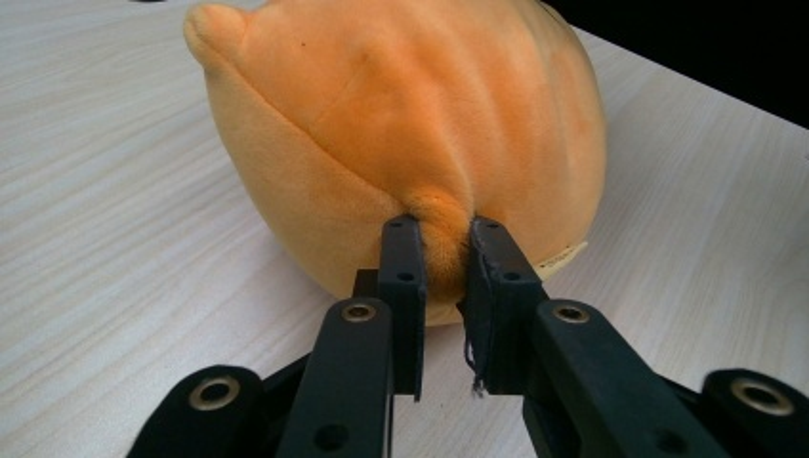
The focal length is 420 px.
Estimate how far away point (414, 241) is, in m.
0.09
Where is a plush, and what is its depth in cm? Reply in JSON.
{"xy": [399, 107], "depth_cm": 8.8}
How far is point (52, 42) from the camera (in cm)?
25.5
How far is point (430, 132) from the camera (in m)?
0.09
